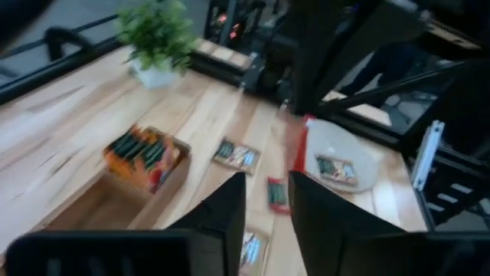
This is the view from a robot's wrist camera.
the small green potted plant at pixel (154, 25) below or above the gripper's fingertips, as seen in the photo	above
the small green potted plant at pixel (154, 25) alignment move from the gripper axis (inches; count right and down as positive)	[-7, -4]
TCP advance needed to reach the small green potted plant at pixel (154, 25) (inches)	15
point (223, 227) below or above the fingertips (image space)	below
